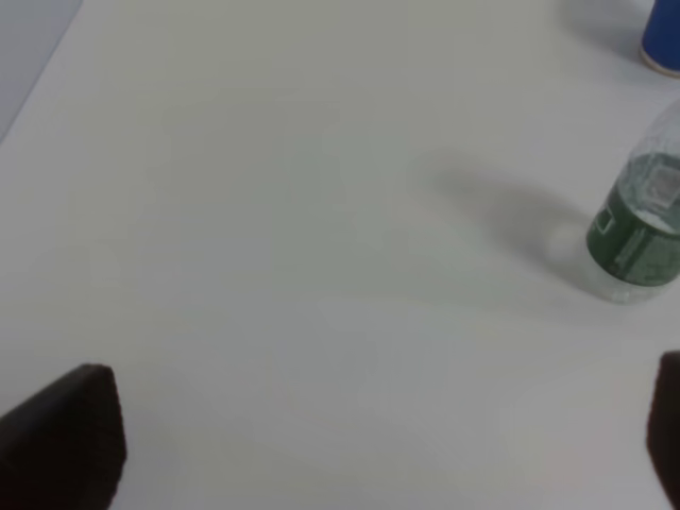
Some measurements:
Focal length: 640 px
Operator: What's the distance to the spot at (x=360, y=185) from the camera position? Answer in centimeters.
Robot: 41.8 centimeters.
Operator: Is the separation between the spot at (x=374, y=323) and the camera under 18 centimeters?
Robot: No
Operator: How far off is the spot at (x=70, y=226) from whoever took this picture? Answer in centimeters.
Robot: Roughly 38.4 centimeters from the viewpoint.
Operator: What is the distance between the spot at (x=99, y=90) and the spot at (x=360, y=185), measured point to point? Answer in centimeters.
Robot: Somewhere around 20.4 centimeters.
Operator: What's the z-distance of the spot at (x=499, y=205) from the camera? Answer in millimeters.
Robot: Depth: 411 millimeters.
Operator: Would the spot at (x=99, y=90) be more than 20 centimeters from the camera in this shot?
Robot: Yes
